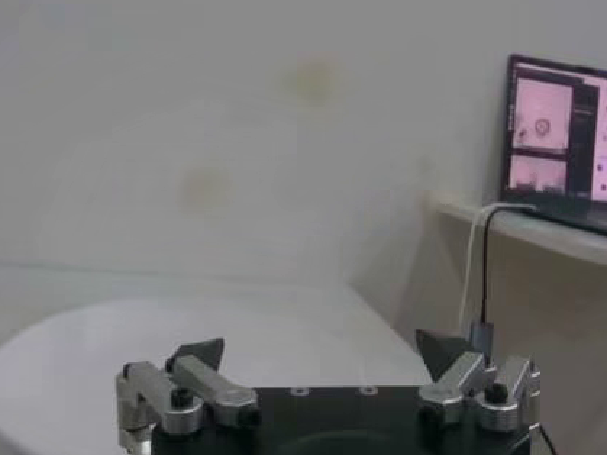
Is the surface at 320,248 or the surface at 204,294 the nearer one? -> Looks like the surface at 204,294.
Find the depth of the surface at 316,191. Use cm. -> 76.2 cm.
Distance between the surface at 320,248 and the surface at 316,191 please
Use cm. -> About 9.2 cm.
